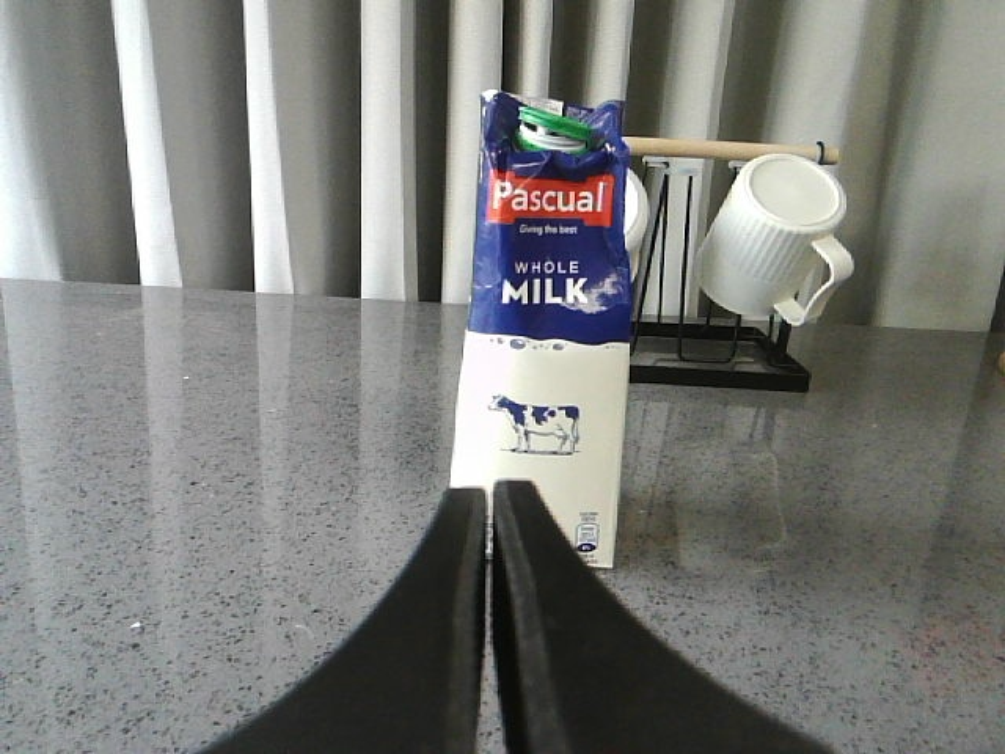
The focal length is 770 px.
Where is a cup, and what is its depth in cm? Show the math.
Position in the image: (779, 215)
Edges: (748, 315), (821, 169)
Apparent span = √((821 - 748)² + (315 - 169)²) = 163 px
True span ≈ 11.4 cm
Depth = focal length · true span / apparent span = 770 · 11.4 / 163 = 53.9 cm
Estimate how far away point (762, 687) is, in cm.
28.0
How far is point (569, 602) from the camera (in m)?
0.079
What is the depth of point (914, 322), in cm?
79.8
